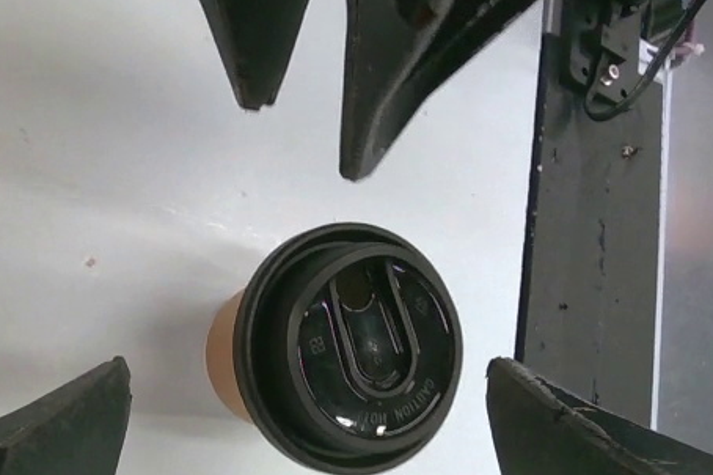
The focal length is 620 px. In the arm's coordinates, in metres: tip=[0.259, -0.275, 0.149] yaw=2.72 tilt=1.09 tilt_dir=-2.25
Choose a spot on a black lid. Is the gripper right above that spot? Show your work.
Black lid: pixel (347, 337)
Where the gripper would land: (237, 381)
Error right in the image ≈ 0.034 m
Error up in the image ≈ 0.014 m
Image right, in the arm's axes = (cos(yaw), sin(yaw)) = (cos(2.72), sin(2.72)) = (-0.912, 0.409)
Image up, in the arm's axes = (-sin(yaw), cos(yaw)) = (-0.409, -0.912)
Move = error right × image right + error up × image up = 0.034 × (-0.912, 0.409) + 0.014 × (-0.409, -0.912) = (-0.037, 0.001) m
New position = tip + move = (0.259, -0.275) + (-0.037, 0.001) = (0.222, -0.274) m
Distance to move = √((-0.037)² + 0.001²) = 0.037 m
Lined up (within 0.02 m)? 0.037 ≥ 0.02, so no
